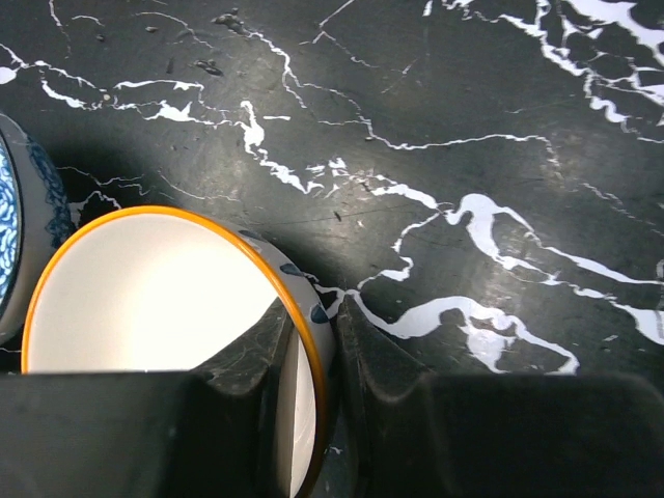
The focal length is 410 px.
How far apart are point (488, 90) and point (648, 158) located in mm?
62

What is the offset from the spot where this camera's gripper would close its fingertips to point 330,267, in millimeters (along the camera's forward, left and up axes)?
(19, -4, 13)

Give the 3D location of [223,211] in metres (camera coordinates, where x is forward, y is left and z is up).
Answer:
(0.176, 0.044, 0.018)

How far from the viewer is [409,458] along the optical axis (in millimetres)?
45

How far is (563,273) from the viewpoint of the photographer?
0.497ft

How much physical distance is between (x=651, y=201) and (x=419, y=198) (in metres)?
0.08

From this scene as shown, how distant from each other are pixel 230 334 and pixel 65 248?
6.4 centimetres

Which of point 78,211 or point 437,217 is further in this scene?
point 78,211

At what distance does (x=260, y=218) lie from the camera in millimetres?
173

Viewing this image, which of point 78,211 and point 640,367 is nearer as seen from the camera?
point 640,367

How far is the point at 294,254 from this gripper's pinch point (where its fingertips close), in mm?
30

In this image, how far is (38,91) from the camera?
0.635ft

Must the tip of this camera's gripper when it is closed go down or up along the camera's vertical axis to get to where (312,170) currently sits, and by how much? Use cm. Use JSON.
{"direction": "up", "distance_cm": 5.3}

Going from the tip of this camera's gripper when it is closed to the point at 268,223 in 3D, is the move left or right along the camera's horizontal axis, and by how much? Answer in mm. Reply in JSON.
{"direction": "left", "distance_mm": 22}

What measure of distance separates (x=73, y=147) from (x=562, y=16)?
0.22m

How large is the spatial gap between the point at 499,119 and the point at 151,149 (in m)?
0.15

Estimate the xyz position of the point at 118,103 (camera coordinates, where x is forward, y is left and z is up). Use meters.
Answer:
(0.186, 0.095, 0.068)

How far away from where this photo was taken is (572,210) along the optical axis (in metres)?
0.15

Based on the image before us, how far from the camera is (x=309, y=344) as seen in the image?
11.0 cm

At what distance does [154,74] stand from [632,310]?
0.716 feet

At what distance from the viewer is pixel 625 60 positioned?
0.15 m

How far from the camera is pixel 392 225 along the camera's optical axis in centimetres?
16.3

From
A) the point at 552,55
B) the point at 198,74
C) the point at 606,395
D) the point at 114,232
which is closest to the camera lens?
the point at 606,395

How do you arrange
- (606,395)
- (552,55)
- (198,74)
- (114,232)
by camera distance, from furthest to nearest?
1. (198,74)
2. (552,55)
3. (114,232)
4. (606,395)

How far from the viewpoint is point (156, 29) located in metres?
0.18

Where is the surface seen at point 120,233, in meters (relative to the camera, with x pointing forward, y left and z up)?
(0.133, 0.067, 0.006)

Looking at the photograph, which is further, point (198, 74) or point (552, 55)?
point (198, 74)
